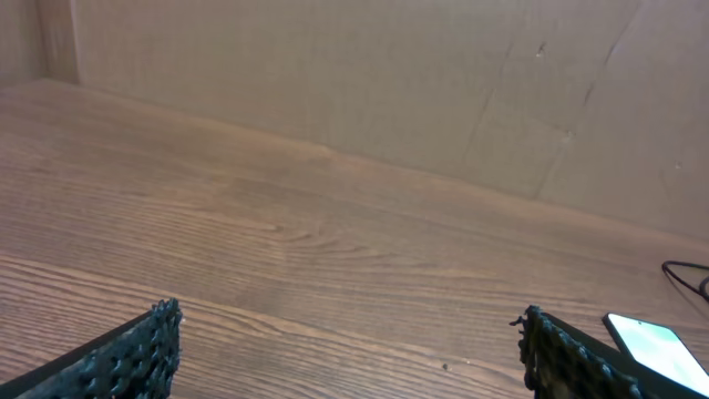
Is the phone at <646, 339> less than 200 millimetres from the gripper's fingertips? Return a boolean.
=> false
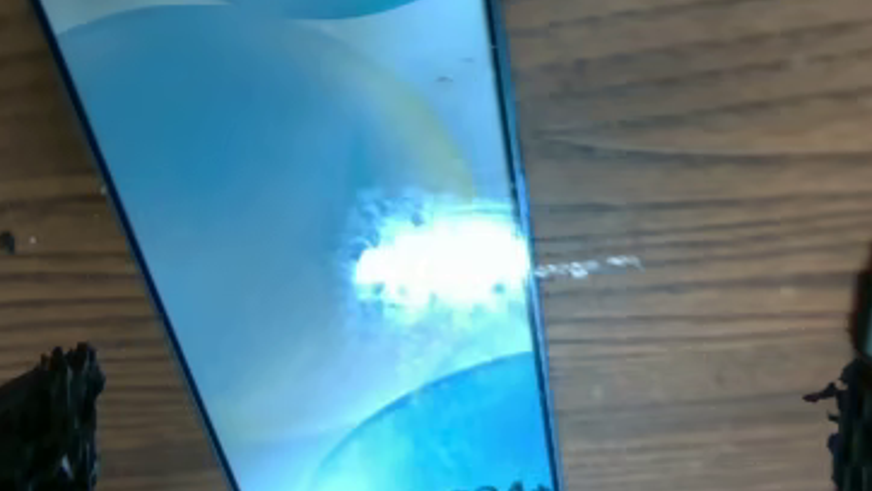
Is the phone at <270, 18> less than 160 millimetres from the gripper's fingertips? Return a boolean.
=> true
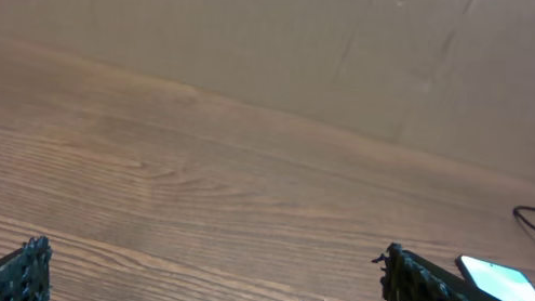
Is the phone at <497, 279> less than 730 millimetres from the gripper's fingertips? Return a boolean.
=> true
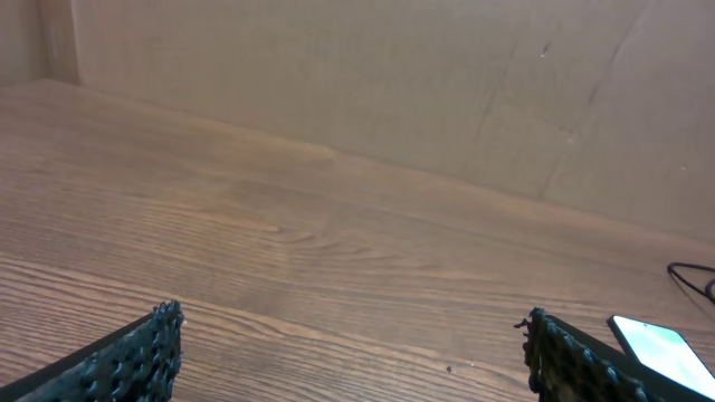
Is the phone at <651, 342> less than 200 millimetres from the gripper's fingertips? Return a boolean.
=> false
